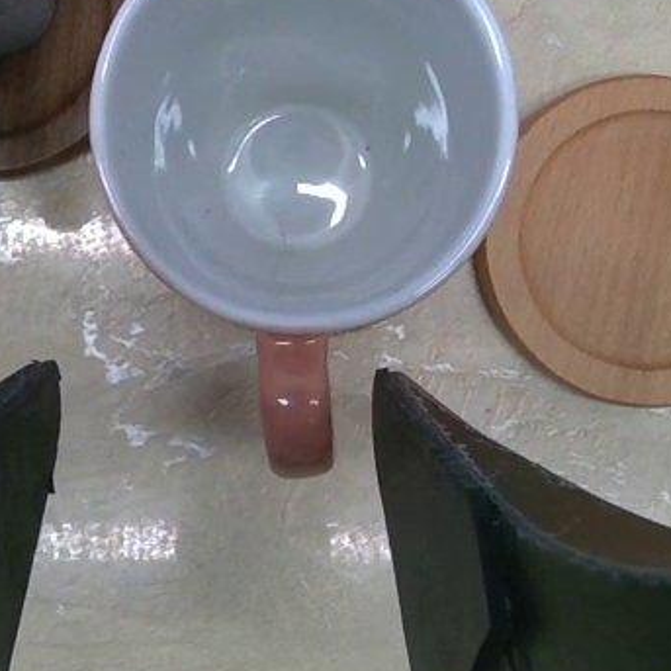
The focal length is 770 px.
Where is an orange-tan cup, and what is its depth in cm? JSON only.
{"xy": [308, 110], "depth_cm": 20.4}
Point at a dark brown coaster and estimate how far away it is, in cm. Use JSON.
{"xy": [34, 96], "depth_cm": 21.3}
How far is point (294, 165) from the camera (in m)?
0.21
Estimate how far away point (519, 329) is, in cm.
20.4
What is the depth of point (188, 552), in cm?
21.3
